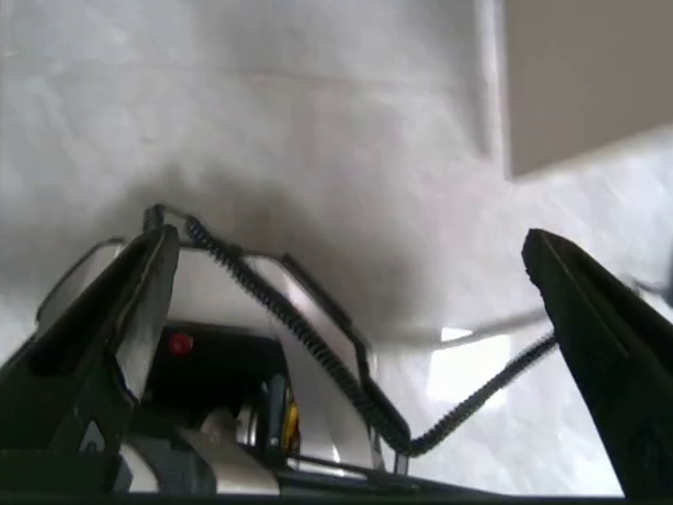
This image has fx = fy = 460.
1. Could you estimate how far point [318, 400] is from the camera?
about 588 mm
2. Could you estimate how far point [247, 114] is from the camera?
about 788 mm
3. Could you estimate how far point [65, 94] is from the camera?
about 823 mm
4. Could you estimate how far point [494, 188] is from the camera?
about 755 mm
5. Could you estimate how far point [484, 263] is from the camera?
about 767 mm
6. Could you estimate how far point [663, 213] is from the camera?
about 732 mm
